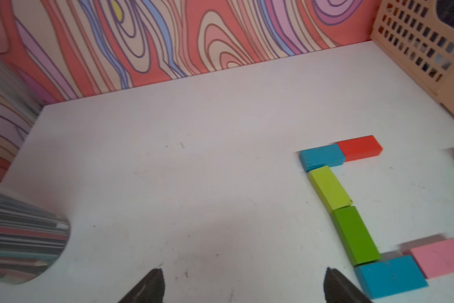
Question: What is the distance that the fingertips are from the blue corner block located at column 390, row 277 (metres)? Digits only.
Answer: 0.192

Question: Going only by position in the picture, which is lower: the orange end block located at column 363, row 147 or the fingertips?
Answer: the fingertips

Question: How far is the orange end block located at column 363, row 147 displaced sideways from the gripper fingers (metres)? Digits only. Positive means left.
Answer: -0.184

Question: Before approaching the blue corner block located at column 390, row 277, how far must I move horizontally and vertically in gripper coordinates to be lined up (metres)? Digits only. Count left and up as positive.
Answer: -0.152, -0.094

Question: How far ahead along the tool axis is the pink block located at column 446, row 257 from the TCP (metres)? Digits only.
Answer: 0.082

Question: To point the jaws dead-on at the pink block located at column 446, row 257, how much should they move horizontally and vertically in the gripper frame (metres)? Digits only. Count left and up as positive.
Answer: -0.217, -0.082

